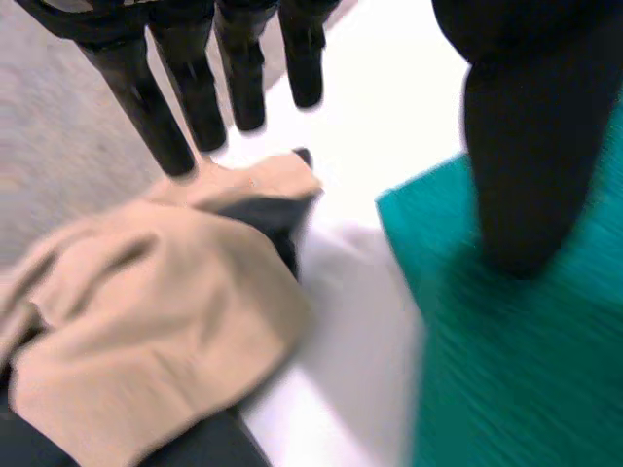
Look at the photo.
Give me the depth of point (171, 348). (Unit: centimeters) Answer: 20.1 cm
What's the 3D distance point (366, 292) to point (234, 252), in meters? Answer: 0.079 m
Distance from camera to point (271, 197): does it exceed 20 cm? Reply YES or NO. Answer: YES
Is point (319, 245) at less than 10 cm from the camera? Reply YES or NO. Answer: NO
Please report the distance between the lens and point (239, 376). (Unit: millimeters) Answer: 194 mm
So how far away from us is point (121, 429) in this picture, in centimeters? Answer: 17.4 cm
